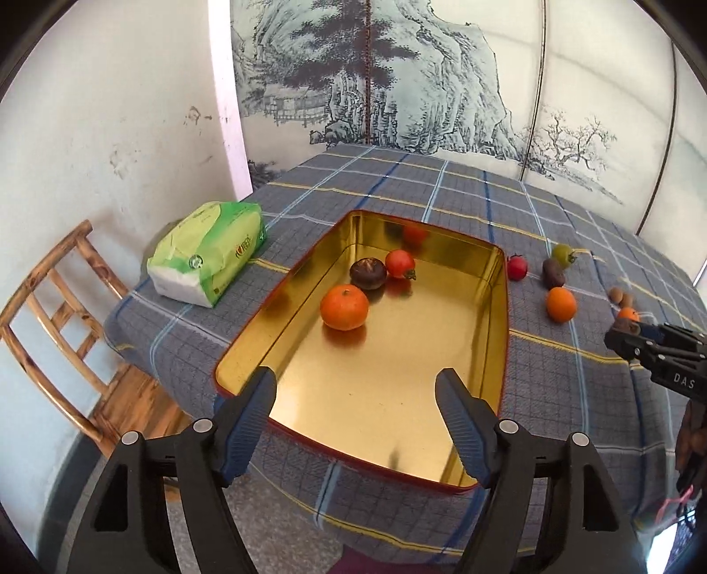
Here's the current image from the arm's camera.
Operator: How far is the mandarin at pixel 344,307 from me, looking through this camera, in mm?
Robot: 217
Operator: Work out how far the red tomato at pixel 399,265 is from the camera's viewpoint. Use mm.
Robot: 267
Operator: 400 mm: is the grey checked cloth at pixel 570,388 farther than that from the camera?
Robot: No
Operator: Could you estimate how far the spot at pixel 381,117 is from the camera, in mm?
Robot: 680
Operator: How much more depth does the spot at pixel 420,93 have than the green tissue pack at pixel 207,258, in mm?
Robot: 343
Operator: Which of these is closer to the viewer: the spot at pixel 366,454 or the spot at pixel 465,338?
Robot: spot at pixel 366,454
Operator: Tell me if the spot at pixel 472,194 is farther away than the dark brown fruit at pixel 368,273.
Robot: Yes
